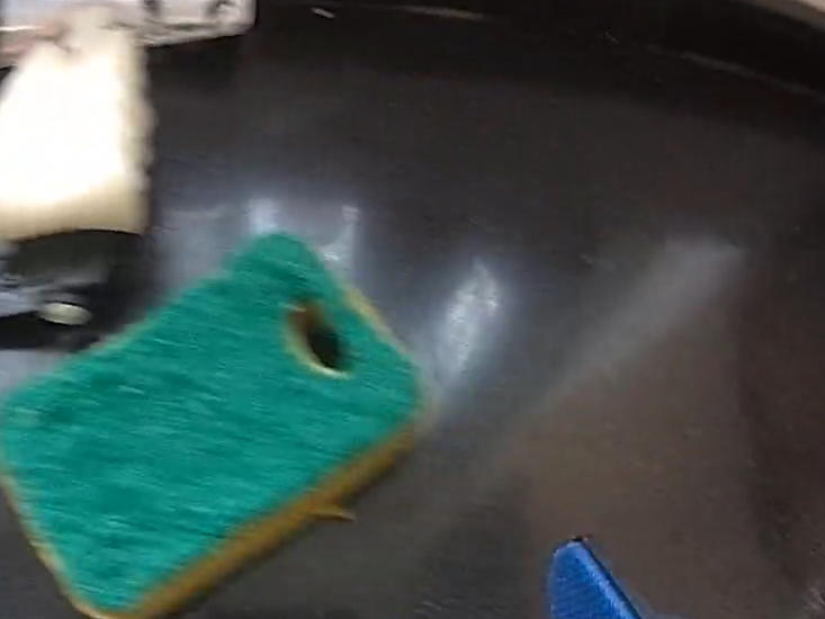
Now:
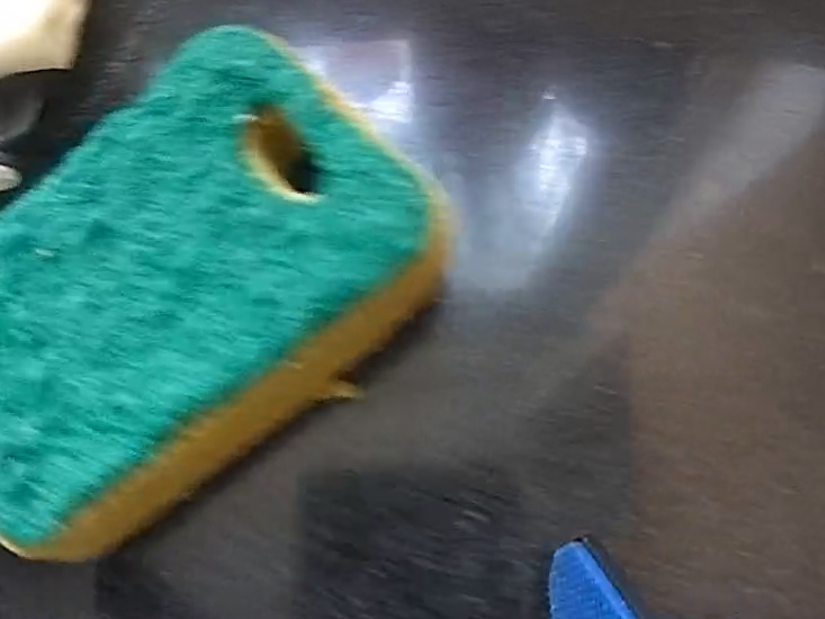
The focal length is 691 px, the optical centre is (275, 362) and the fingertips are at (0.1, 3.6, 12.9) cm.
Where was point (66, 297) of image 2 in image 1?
[148, 427]
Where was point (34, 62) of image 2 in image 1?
[108, 223]
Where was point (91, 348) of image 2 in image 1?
[169, 467]
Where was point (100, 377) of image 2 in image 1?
[176, 490]
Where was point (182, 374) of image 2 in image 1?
[241, 492]
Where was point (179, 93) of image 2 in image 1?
[239, 279]
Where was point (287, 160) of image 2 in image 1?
[317, 341]
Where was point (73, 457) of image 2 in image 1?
[153, 547]
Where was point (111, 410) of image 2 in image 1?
[184, 514]
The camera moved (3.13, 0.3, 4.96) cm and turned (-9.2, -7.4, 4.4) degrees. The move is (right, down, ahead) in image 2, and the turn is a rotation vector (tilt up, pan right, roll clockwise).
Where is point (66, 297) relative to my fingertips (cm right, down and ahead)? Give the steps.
In image 1: (148, 427)
Lens distortion: small
Without the rotation = (148, 427) rotated by (9.2, 7.4, -4.4) degrees = (240, 322)
Shift in x = 240 − 66 = 174 px
Pixels from centre = 240 − 275 = -35 px
Depth = (focal length × move right − pixels from centre × move ahead) ÷ shift = (691 × 3.13 − (-35) × 4.96) ÷ 174 = (2162.83 − (-173.6)) ÷ 174 = 2336.43 ÷ 174 = 13.4 cm
Right of the camera ≈ -4.2 cm
Down from the camera ≈ -1.3 cm
From the fingertips = (right, down, depth) − fingertips = (-4.2, -1.3, 13.4) − (0.1, 3.6, 12.9) = (-4.3, -4.9, 0.5) cm
Would closing now pinch that exact spot? no
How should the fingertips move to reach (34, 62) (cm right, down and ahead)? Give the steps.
In image 1: (108, 223)
Lens distortion: too large to triangulate
Depth by eye ≈ 16.4 cm
Right of the camera ≈ -6.4 cm
Down from the camera ≈ -8.0 cm
From the fingertips = (right, down, depth) − fingertips = (-6.4, -8.0, 16.4) − (0.1, 3.6, 12.9) = (-6.5, -11.6, 3.5) cm
Would closing now pinch that exact spot? no
